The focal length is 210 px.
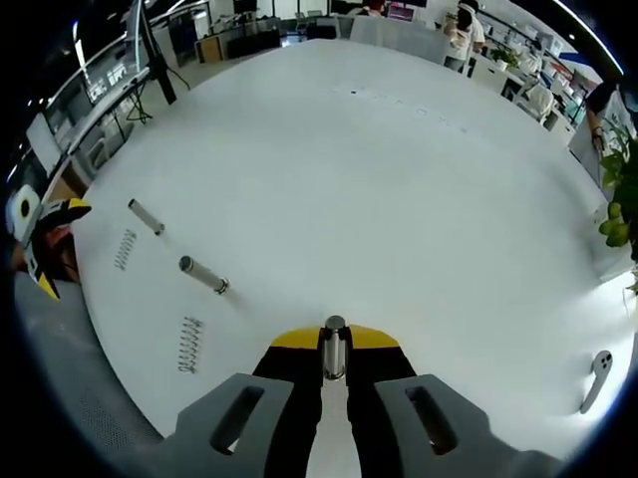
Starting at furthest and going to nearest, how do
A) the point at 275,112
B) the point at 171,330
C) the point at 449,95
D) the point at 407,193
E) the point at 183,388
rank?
the point at 449,95, the point at 275,112, the point at 407,193, the point at 171,330, the point at 183,388

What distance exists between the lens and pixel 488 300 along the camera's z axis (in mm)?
160

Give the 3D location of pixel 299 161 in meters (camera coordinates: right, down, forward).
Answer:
(-0.034, -0.089, 0.240)

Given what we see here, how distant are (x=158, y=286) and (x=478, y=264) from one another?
33.7 centimetres

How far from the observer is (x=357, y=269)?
178mm

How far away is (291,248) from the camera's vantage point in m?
0.187

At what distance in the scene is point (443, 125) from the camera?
29.7 cm

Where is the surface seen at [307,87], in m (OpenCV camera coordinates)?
(-0.041, -0.306, 0.355)

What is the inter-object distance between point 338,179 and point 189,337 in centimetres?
22.0

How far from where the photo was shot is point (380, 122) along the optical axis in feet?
0.938

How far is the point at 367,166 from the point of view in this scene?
0.237m

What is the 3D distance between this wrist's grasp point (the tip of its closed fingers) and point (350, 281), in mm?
55

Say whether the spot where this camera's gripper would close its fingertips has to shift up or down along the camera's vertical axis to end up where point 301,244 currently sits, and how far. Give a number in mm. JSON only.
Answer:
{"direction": "up", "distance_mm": 54}

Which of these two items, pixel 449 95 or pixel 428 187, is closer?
pixel 428 187

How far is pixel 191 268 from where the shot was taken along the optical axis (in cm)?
11.9

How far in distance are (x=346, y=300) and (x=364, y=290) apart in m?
0.017

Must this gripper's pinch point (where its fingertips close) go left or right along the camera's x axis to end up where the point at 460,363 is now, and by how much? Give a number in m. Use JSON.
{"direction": "right", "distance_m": 0.112}

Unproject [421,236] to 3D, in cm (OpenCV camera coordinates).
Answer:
(9.1, 0.0, 19.3)

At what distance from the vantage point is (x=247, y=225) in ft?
0.652

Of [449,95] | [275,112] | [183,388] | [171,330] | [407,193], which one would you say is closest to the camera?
[183,388]

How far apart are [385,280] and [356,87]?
0.393m

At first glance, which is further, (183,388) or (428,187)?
(428,187)

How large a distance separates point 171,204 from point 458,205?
35.1cm

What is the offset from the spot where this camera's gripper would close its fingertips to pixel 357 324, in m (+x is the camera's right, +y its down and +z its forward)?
(0.019, 0.008, 0.031)

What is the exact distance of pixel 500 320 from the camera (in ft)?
0.487

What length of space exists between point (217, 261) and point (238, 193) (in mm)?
81

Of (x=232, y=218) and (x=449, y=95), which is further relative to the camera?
(x=449, y=95)
